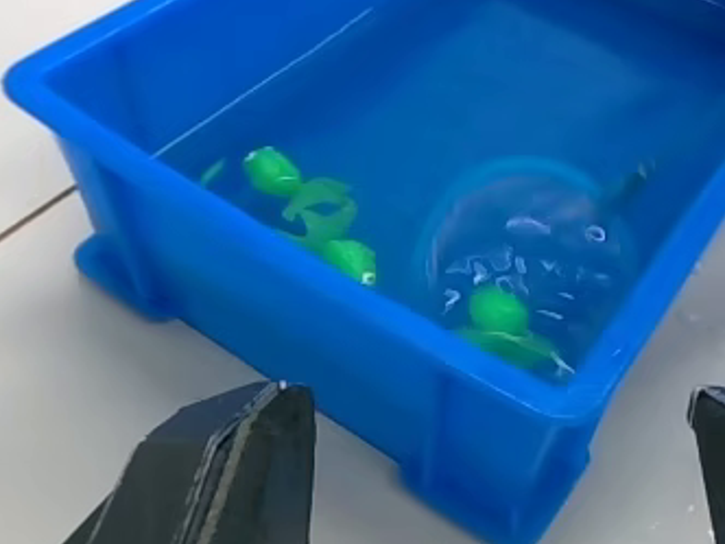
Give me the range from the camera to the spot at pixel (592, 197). About 30.7 centimeters
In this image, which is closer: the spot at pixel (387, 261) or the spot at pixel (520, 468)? The spot at pixel (520, 468)
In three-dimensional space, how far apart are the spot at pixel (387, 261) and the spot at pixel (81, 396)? About 10.3 centimeters
